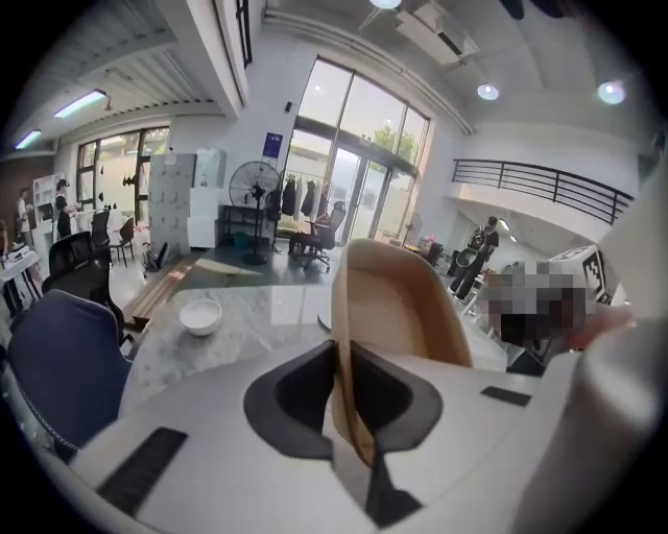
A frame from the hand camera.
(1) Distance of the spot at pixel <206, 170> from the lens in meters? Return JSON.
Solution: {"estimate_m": 1.92}
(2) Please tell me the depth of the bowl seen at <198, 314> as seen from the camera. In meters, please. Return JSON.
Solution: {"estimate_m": 0.29}
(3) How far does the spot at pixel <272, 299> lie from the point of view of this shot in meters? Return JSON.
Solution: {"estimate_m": 0.49}
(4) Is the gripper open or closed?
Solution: It is closed on the edge of a tan container.
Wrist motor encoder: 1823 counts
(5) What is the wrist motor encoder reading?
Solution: 1823 counts
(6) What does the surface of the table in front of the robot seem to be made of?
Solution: Marble or marble-look stone
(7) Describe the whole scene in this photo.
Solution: The view is of a bright, high-ceilinged room with tall windows, office chairs, a large standing fan and a balcony with a black railing. In front, a tan, rounded container is at the gripper, and a white bowl sits on a pale table. A few people are standing in the background.
